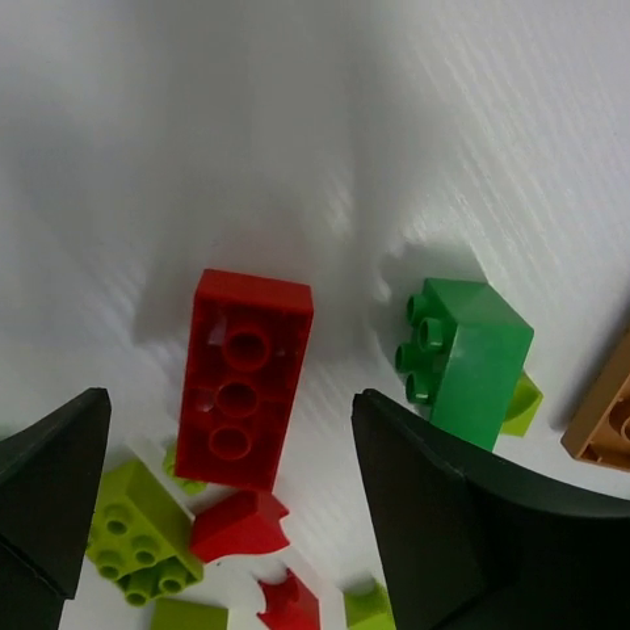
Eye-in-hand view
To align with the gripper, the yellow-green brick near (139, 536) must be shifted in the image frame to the right.
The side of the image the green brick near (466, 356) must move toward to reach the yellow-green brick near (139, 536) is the left.
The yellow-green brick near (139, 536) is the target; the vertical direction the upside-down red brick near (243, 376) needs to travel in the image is down.
